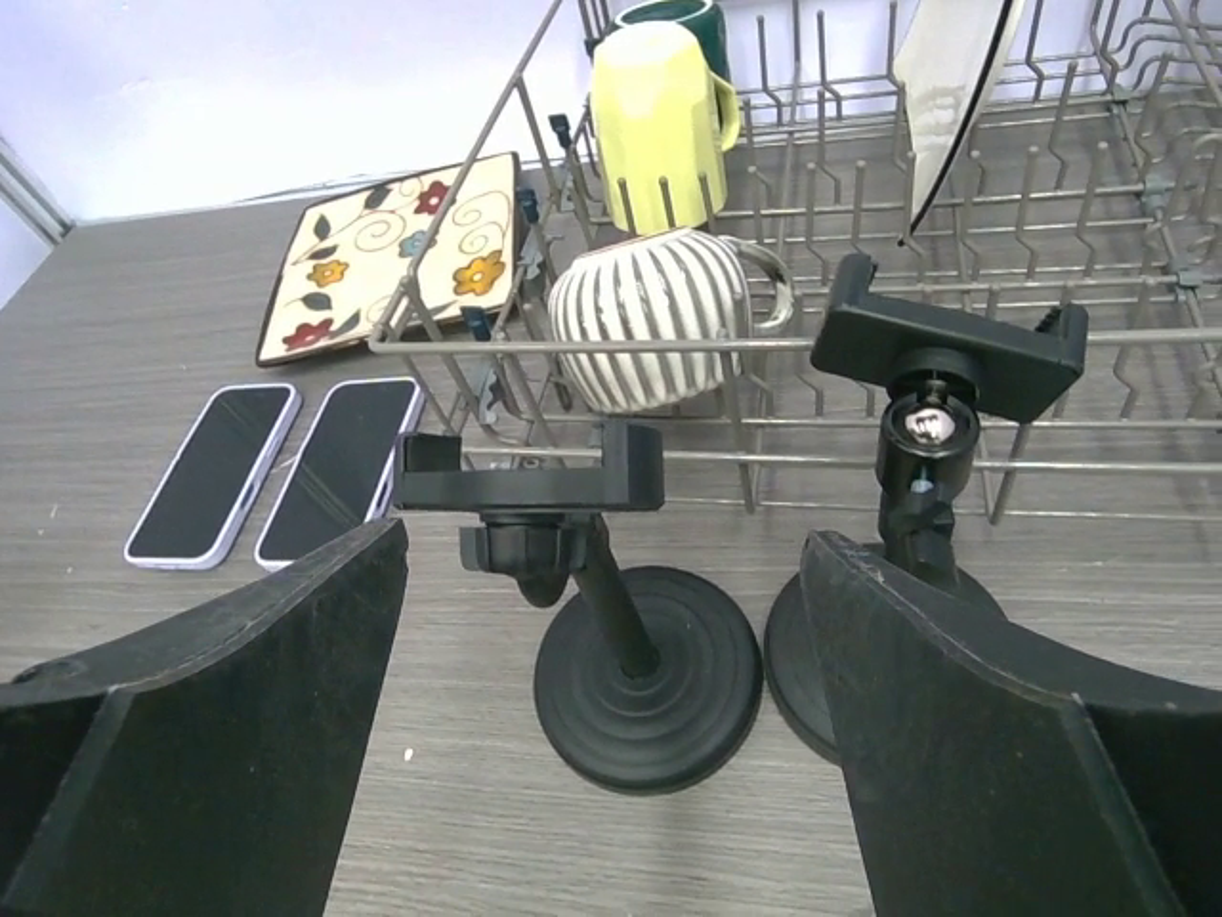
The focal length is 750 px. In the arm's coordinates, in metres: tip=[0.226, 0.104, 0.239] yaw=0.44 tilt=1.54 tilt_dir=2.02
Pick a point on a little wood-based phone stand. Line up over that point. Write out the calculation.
Little wood-based phone stand: pixel (646, 667)
Going straight down, the gripper lands at: (732, 814)
Error right in the image ≈ -0.032 m
Error up in the image ≈ 0.059 m
Image right, in the arm's axes = (cos(yaw), sin(yaw)) = (cos(0.44), sin(0.44)) = (0.905, 0.426)
Image up, in the arm's axes = (-sin(yaw), cos(yaw)) = (-0.426, 0.905)
Move = error right × image right + error up × image up = -0.032 × (0.905, 0.426) + 0.059 × (-0.426, 0.905) = (-0.054, 0.040) m
Target = tip + move = (0.226, 0.104) + (-0.054, 0.040) = (0.172, 0.144) m
Distance to move = √((-0.054)² + 0.040²) = 0.067 m
Lined up already (within 0.02 m)? 0.067 ≥ 0.02, so no
